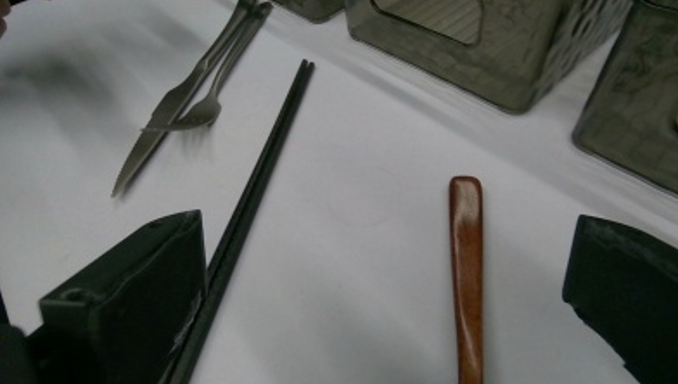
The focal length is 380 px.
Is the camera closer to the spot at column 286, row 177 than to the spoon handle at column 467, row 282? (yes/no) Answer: No.
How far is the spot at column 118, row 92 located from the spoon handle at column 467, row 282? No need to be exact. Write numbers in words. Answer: Twenty-nine centimetres.
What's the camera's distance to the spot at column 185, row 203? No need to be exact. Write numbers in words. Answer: Twenty-one centimetres.
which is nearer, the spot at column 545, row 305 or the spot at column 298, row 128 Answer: The spot at column 545, row 305.
